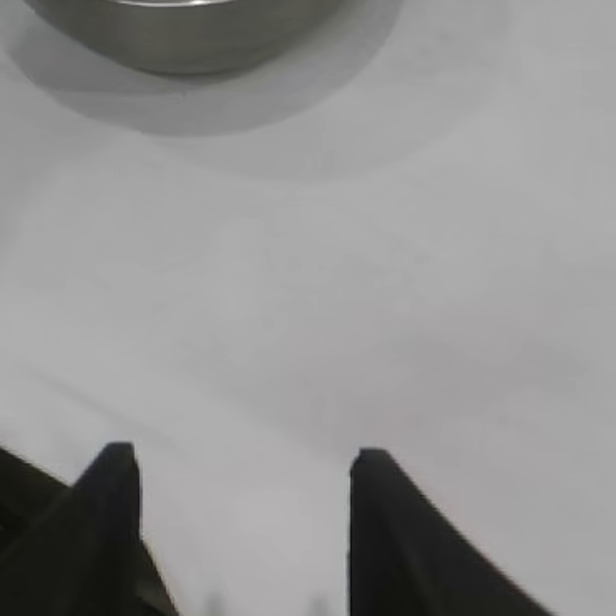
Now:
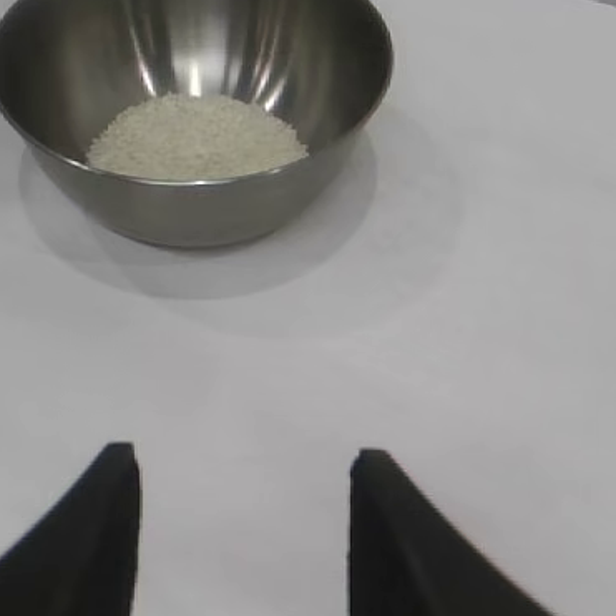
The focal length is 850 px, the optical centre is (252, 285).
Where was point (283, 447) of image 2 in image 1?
[294, 308]
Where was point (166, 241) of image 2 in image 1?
[159, 68]
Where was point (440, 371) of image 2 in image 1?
[474, 217]
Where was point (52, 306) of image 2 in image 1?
[32, 146]
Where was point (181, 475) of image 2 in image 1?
[183, 341]
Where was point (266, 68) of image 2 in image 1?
out of view
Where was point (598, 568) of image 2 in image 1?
out of view
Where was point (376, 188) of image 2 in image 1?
out of view
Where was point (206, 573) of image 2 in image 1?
[212, 448]
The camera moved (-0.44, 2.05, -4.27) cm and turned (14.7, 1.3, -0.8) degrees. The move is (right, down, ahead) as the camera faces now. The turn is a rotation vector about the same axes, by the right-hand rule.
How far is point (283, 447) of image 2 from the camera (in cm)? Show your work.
Match in image 1: (294, 308)
Lens distortion: small
Corrected for the turn = (294, 308) rotated by (-14.7, -1.3, 0.8) degrees = (274, 533)
Disparity in y = 533 - 447 = 86 px
Pixels from centre = 533 - 285 = 248 px
Depth = (focal length × move down - pixels from centre × move ahead) / disparity = (850 × 2.05 - 248 × (-4.27)) / 86 = (1742.5 - (-1058.96)) / 86 = 2801.46 / 86 = 32.6 cm
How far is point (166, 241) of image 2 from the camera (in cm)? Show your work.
Match in image 1: (159, 68)
Lens distortion: small
Corrected for the turn = (159, 68) rotated by (-14.7, -1.3, 0.8) degrees = (144, 289)
Disparity in y = 289 - 241 = 48 px
Pixels from centre = 289 - 285 = 4 px
Depth = (focal length × move down - pixels from centre × move ahead) / disparity = (850 × 2.05 - 4 × (-4.27)) / 48 = (1742.5 - (-17.08)) / 48 = 1759.58 / 48 = 36.7 cm
